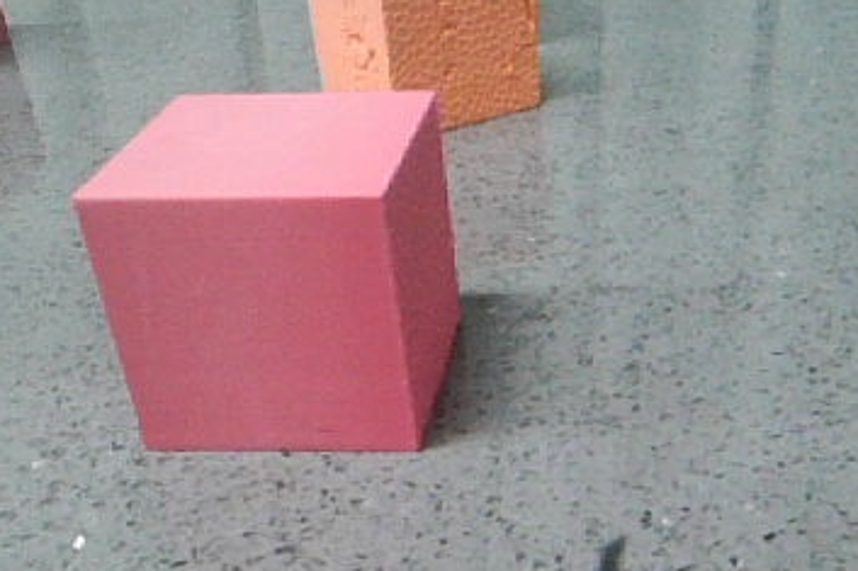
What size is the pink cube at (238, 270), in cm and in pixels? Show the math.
Real size ≈ 8.1 cm
Opposite edges: (96, 270), (455, 270)
Size in pixels = 455 - 96 = 359 px
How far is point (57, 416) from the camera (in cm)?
28.0
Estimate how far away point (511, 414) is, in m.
0.27
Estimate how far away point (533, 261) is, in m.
0.34
